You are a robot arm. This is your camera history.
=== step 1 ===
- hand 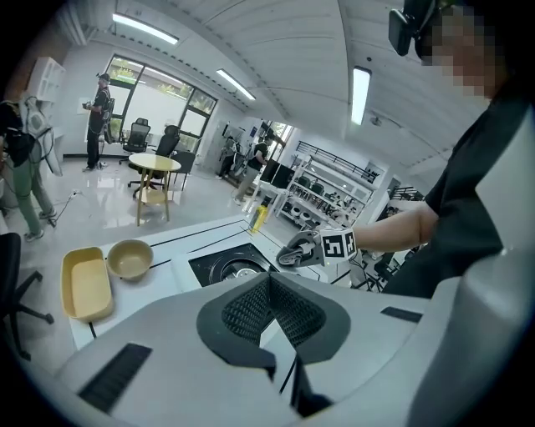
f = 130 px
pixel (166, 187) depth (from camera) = 1.29 m
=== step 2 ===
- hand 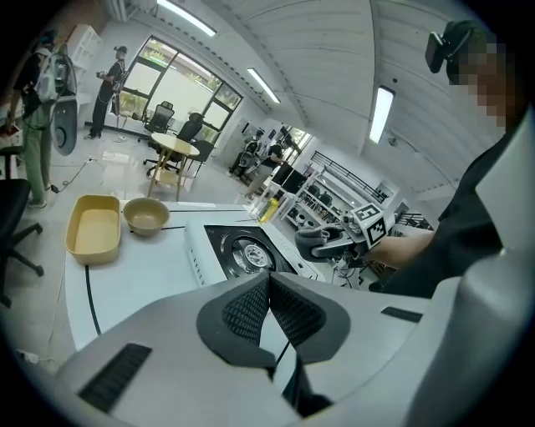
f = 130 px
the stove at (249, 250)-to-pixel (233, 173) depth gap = 3.99 m
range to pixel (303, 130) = 3.97 m
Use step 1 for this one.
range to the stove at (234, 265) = 0.31 m
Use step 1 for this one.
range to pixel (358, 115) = 1.58 m
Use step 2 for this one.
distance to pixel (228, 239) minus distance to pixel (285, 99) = -2.54 m
